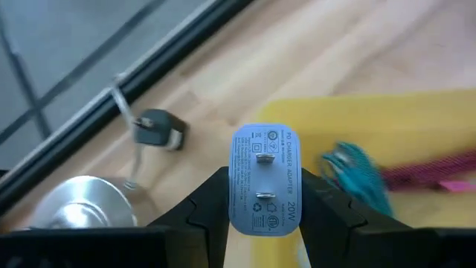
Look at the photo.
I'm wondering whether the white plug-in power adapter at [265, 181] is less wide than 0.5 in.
no
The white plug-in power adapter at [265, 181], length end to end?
around 1.7 in
